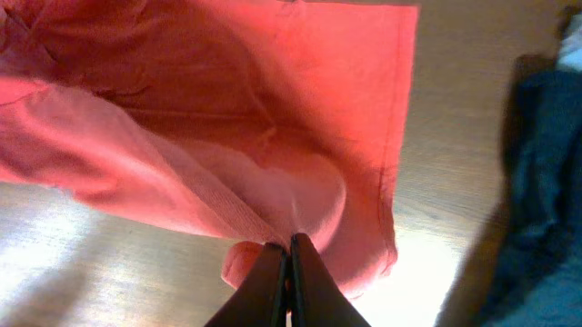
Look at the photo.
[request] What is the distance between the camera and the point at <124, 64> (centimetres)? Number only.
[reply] 37.9
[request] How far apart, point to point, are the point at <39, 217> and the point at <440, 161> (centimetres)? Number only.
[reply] 58.6
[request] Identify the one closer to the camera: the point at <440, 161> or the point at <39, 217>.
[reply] point at <440, 161>
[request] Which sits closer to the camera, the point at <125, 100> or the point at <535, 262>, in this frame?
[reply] point at <535, 262>
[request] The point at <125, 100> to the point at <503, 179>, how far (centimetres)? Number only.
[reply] 49.1
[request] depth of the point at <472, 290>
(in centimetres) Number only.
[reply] 38.8
